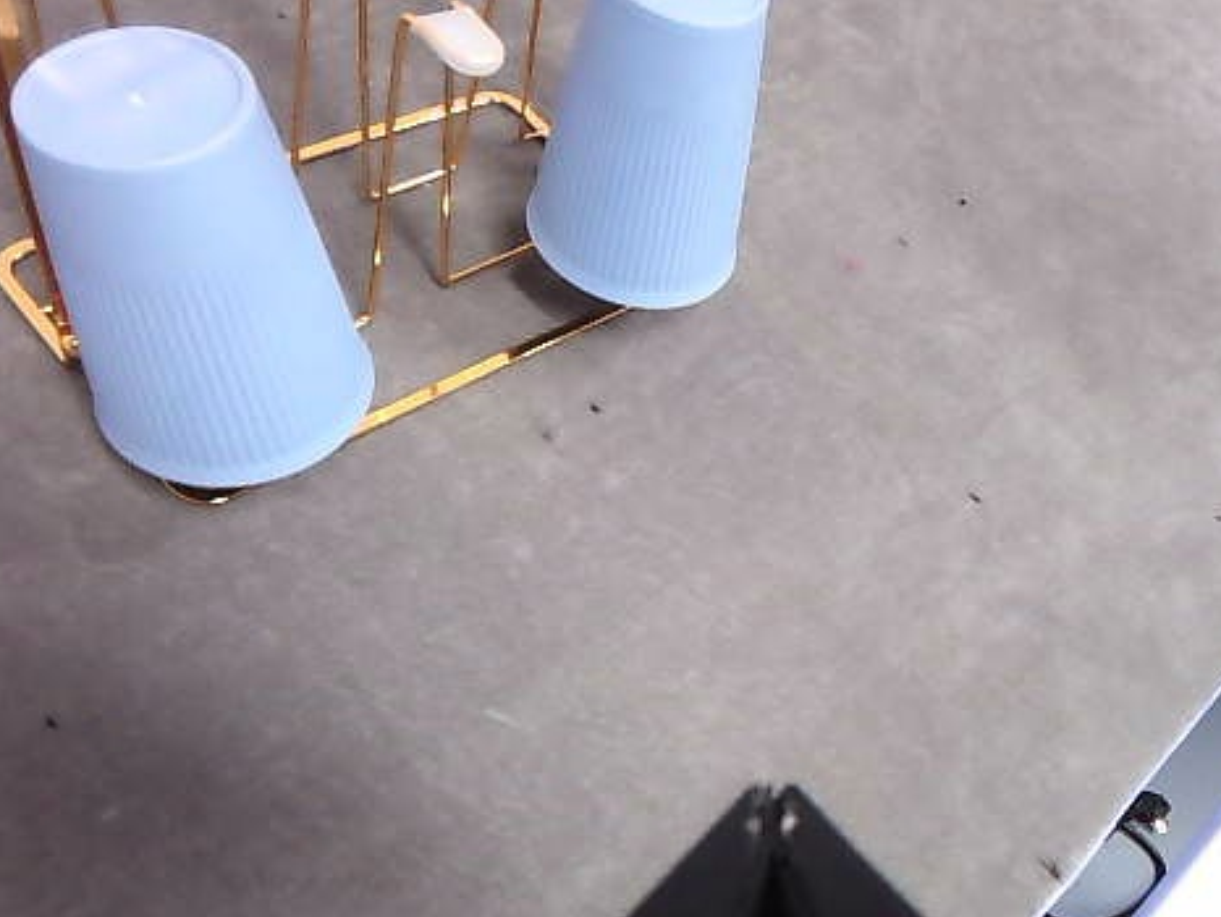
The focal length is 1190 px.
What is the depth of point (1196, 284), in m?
0.637
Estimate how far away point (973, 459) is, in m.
0.528
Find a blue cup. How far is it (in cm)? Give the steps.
Location: (632, 216)
Edges: (559, 113), (751, 140)
Size in pixels = sqrt((751 - 559)^2 + (140 - 113)^2) = 194 px
Physical size ≈ 6.7 cm
Distance from the camera = focal length * physical size / size in pixels = 1190 * 6.7 / 194 = 41.1 cm
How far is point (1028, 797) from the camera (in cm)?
44.7
